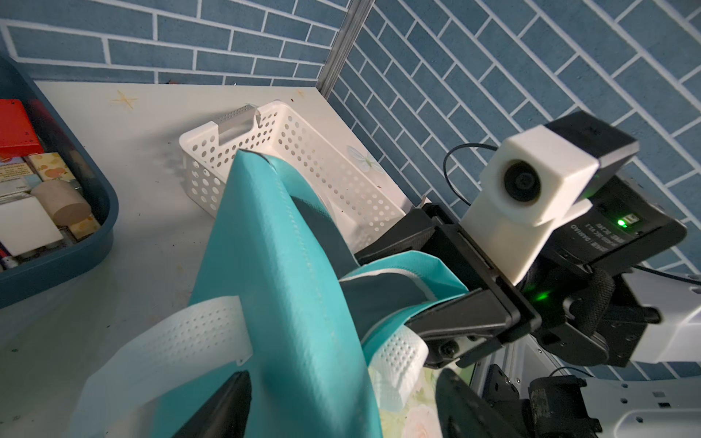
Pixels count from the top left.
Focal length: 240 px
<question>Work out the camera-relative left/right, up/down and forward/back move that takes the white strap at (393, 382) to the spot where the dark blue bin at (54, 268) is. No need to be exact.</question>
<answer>left by 256 millimetres, up by 31 millimetres and forward by 100 millimetres</answer>
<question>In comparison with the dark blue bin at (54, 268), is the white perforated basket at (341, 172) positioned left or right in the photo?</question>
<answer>right</answer>
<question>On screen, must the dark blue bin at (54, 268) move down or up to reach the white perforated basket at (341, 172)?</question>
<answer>up</answer>
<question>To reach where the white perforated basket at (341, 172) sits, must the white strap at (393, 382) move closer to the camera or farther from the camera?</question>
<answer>farther</answer>
